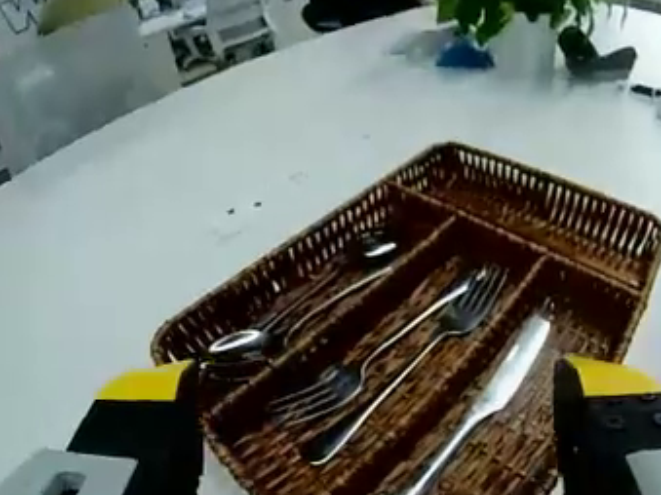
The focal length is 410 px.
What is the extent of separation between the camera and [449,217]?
0.334 m

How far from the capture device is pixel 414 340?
11.62 inches

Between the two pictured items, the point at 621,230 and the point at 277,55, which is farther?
the point at 277,55

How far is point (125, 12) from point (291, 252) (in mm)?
904

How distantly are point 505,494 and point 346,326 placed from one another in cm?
15.7

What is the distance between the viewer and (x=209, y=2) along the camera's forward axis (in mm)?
2150

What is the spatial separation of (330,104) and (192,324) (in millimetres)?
493

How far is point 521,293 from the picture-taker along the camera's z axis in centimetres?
26.2

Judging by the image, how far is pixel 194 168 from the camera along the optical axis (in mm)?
568

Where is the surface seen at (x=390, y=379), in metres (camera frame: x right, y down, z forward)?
(0.040, 0.092, 0.274)

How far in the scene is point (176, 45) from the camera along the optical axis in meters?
2.623

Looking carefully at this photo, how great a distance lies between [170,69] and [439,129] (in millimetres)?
2538

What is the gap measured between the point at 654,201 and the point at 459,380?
12.91 inches

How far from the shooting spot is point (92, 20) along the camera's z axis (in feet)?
2.549

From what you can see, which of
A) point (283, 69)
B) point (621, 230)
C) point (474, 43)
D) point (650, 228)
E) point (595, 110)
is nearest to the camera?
point (650, 228)

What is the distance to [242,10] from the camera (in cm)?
232.6

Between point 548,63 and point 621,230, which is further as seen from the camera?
point 548,63

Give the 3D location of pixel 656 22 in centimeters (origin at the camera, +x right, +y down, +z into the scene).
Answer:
(124.1, -81.8, 102.2)

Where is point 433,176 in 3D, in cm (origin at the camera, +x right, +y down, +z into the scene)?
(11.1, -7.5, 42.6)

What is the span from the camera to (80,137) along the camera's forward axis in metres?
0.813

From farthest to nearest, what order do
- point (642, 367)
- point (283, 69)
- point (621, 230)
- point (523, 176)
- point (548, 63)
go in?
point (283, 69), point (548, 63), point (523, 176), point (621, 230), point (642, 367)

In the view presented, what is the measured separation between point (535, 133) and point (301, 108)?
1.272 ft

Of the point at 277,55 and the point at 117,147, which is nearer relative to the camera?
the point at 117,147
